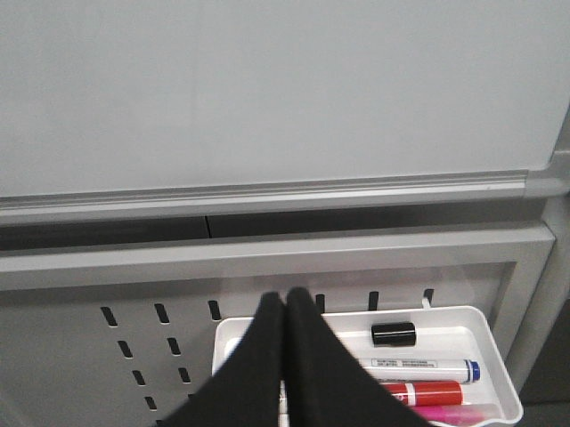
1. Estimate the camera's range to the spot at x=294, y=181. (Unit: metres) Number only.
0.27
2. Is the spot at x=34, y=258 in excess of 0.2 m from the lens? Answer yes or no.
yes
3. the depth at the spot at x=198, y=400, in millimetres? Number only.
68
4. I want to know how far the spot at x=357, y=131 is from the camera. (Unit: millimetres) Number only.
254
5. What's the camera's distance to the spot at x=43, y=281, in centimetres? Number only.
30
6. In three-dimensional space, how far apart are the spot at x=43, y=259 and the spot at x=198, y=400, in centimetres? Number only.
28
